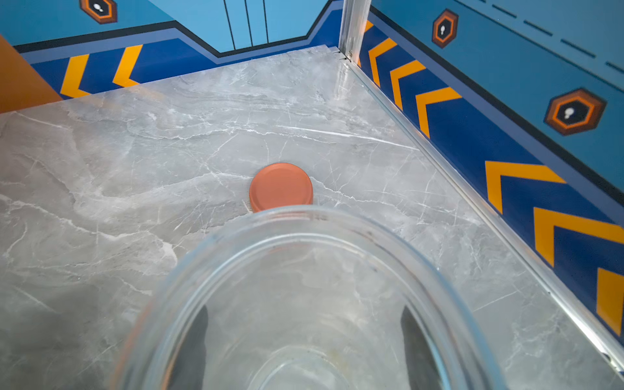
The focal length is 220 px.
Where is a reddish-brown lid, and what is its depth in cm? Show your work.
Pixel: (280, 186)
Edges: (249, 190), (310, 181)
Size in the image = √((310 − 249)² + (190 − 181)²) = 62 px
Actual size ≈ 7.9 cm
Distance = focal length × actual size / size in the image = 220 × 7.9 / 62 = 28.0 cm
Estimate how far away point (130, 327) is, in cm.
21.6
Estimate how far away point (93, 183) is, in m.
0.299
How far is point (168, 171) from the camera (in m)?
0.312
